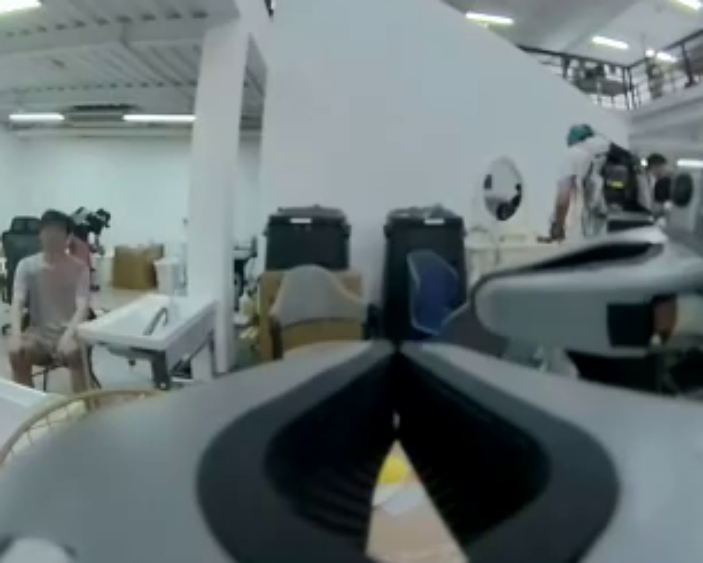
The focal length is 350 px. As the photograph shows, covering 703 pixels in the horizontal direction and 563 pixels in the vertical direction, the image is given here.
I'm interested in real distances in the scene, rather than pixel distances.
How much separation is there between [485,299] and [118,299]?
5371 mm

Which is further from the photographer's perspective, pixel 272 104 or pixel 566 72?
pixel 566 72

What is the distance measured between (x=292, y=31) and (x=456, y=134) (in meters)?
1.84

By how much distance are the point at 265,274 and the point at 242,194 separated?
3.45 meters

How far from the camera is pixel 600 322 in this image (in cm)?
12.6

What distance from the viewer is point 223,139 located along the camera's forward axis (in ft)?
6.45

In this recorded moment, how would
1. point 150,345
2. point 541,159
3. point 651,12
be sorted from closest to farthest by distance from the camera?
point 150,345 → point 541,159 → point 651,12

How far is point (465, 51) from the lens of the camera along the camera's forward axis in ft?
9.00

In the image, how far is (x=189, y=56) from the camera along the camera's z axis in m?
2.83

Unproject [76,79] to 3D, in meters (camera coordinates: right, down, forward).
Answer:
(-3.560, -2.232, 3.250)

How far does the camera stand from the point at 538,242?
2.86 metres

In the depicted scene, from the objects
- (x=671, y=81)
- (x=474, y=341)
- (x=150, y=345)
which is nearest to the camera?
(x=474, y=341)

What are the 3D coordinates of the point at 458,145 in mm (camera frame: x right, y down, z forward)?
(993, -1226, 2911)

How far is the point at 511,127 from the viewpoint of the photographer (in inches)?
115.08

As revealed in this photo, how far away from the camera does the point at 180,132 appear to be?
189.39 inches

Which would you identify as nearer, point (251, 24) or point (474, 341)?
point (474, 341)

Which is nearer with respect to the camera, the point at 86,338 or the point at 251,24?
the point at 86,338

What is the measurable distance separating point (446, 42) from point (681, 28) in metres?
7.58

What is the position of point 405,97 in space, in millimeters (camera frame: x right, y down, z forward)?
(480, -1651, 2786)

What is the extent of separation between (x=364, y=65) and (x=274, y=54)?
84.6cm

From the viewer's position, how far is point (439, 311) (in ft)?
6.68

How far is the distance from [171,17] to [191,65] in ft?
3.46

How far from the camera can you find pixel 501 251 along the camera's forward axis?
271.7cm
